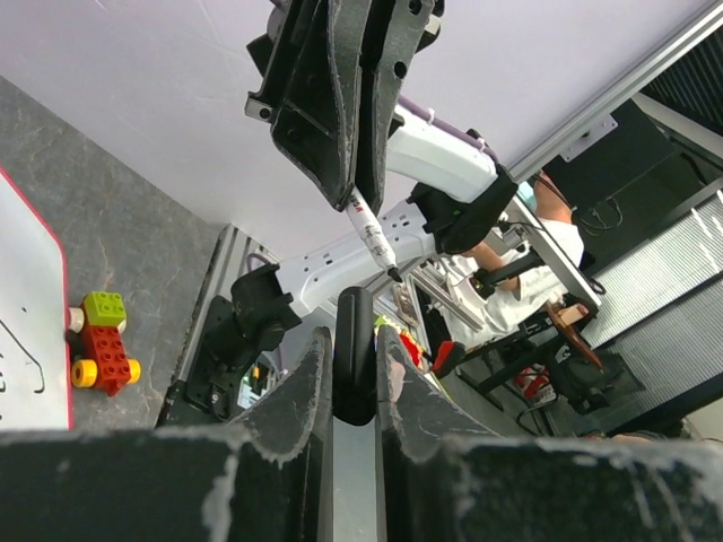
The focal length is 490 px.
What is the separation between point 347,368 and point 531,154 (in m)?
0.839

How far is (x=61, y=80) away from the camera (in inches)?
28.89

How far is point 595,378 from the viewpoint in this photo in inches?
158.91

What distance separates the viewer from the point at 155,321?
0.623m

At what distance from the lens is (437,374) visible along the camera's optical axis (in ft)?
3.737

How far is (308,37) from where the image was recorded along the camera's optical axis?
0.248 meters

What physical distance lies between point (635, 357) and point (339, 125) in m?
4.626

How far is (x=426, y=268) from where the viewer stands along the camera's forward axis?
5.293ft

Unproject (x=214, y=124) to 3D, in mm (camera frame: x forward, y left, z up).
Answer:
(795, 240, 238)

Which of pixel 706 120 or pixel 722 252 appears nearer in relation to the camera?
pixel 722 252

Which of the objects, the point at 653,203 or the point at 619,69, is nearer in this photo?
the point at 619,69

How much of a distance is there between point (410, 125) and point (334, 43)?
235 mm

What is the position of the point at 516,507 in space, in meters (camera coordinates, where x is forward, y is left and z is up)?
(0.032, -0.010, -0.015)

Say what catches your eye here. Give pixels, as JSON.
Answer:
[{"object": "black cap", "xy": [355, 352]}]

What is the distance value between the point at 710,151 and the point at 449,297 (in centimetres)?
403.6

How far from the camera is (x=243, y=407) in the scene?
643 millimetres

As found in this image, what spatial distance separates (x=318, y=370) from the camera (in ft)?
0.340

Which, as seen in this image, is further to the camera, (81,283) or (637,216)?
(637,216)
